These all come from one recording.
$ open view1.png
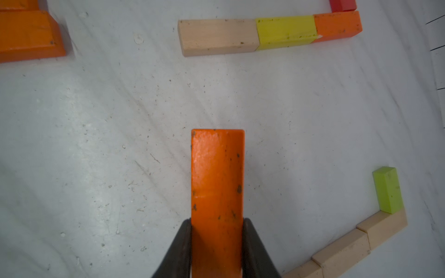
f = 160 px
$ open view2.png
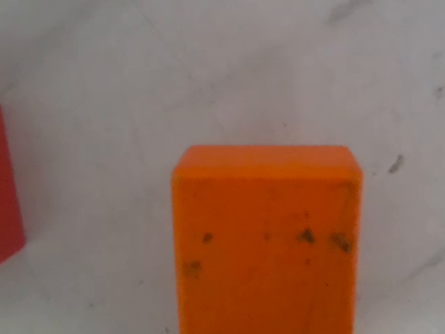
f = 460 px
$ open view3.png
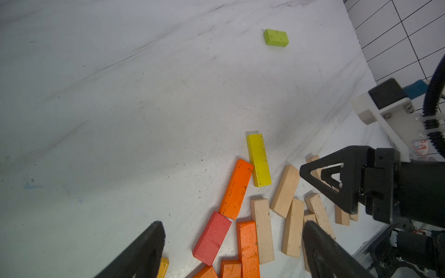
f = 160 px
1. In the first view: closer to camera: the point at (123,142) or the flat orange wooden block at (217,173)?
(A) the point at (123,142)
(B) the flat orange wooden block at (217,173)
(B)
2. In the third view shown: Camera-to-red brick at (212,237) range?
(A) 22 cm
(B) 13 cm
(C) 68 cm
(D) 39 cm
(A)
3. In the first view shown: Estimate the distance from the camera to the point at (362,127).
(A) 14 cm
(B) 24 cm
(B)
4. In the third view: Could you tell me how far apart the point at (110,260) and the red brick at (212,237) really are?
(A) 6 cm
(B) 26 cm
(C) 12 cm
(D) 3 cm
(C)
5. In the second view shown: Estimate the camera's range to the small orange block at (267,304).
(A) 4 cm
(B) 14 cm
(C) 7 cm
(C)
